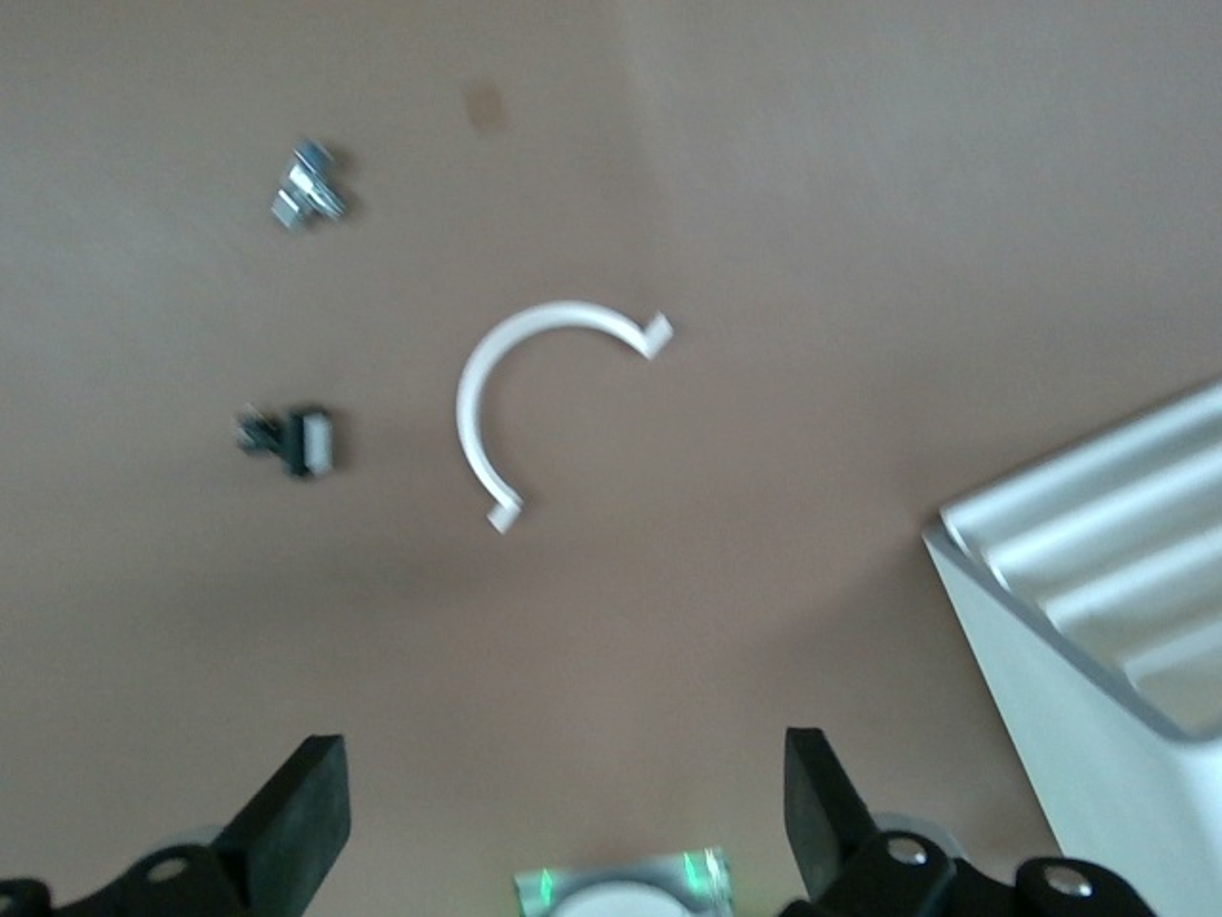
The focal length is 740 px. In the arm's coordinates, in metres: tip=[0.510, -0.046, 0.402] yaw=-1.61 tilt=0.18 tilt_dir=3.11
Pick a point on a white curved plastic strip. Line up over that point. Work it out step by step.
White curved plastic strip: pixel (554, 316)
Spot straight below the gripper: (601, 407)
Gap right in the image ~ -0.032 m
Gap up in the image ~ 0.069 m
Image right, in the arm's axes = (cos(yaw), sin(yaw)) = (cos(-1.61), sin(-1.61)) = (-0.039, -0.999)
Image up, in the arm's axes = (-sin(yaw), cos(yaw)) = (0.999, -0.039)
Move = gap right * image right + gap up * image up = -0.032 * (-0.039, -0.999) + 0.069 * (0.999, -0.039) = (0.070, 0.029) m
New position = tip + move = (0.510, -0.046) + (0.070, 0.029) = (0.580, -0.017) m
Length of the move = sqrt(0.070**2 + 0.029**2) = 0.076 m
Lined up to begin with (within 0.02 m)? 0.076 >= 0.02, so no
